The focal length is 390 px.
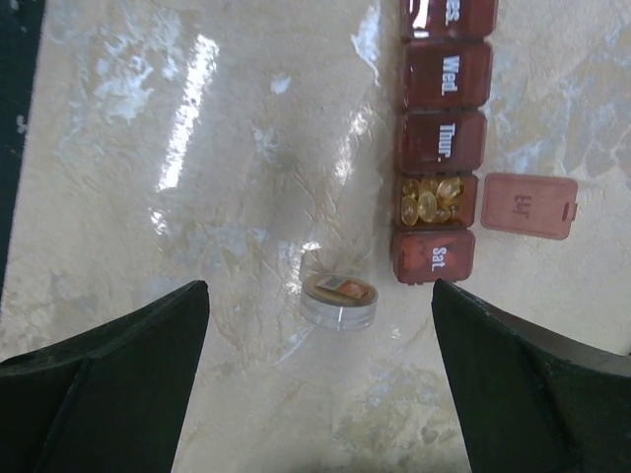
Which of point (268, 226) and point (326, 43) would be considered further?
point (268, 226)

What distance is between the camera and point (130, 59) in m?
0.179

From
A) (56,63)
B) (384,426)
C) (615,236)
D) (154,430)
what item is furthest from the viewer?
(384,426)

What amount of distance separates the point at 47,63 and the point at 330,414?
0.810 ft

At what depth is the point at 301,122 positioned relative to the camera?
0.193 metres

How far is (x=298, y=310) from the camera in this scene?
227 millimetres

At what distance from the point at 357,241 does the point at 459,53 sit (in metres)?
0.103

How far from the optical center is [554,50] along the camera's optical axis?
189mm

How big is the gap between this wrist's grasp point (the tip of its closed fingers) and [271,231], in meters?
0.070

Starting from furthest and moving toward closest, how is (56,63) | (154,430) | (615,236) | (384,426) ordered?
(384,426)
(615,236)
(56,63)
(154,430)

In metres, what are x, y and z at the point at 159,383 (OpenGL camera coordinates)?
(-0.044, -0.038, -0.103)

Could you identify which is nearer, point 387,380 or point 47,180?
point 47,180

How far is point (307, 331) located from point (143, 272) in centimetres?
9.8

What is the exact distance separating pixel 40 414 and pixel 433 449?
10.51 inches

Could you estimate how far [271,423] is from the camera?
251 millimetres

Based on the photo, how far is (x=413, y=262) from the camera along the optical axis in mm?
196

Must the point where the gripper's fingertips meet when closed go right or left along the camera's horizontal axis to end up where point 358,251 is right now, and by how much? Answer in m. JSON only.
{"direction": "right", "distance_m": 0.021}

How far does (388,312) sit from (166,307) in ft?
0.486

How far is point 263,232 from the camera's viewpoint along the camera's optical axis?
0.210 meters

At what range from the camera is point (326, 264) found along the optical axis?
0.715 ft

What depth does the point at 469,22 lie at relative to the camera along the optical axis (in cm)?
16.1

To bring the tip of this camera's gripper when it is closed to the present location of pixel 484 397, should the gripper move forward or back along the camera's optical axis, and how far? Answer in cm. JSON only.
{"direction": "back", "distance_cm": 4.9}

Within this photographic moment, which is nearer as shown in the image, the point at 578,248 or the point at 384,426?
the point at 578,248

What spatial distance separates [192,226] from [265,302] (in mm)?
59

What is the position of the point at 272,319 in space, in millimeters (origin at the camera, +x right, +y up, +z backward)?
(-30, -45, -227)

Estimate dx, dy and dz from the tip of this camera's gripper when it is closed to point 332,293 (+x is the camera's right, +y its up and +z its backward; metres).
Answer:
(0.006, -0.007, -0.044)

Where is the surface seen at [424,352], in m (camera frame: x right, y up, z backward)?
(0.063, -0.068, -0.241)
